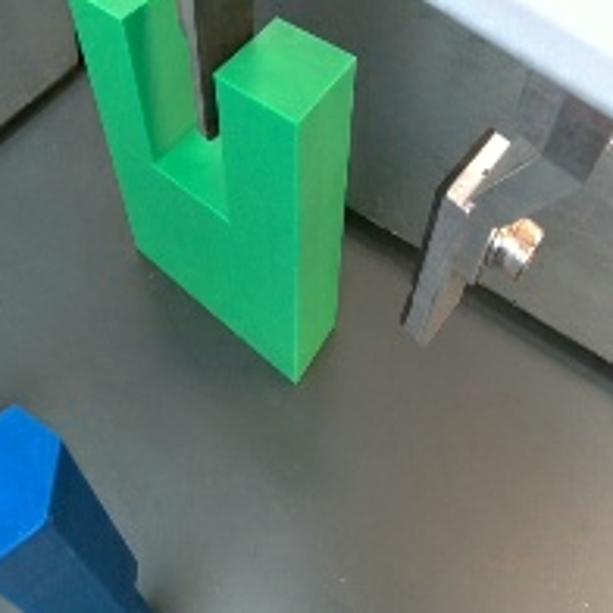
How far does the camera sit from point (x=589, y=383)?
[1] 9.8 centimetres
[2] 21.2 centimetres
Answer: 2
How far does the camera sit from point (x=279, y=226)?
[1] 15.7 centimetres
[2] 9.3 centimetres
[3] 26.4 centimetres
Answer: 1
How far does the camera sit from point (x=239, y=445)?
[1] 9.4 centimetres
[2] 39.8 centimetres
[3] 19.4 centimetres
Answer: 3
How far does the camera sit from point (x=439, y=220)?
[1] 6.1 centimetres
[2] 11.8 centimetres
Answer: 2
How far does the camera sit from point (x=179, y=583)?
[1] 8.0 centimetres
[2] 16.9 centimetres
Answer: 2
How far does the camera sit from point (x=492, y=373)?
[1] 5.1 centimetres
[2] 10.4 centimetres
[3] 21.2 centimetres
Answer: 3
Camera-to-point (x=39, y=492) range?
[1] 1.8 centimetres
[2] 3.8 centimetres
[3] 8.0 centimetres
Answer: 3
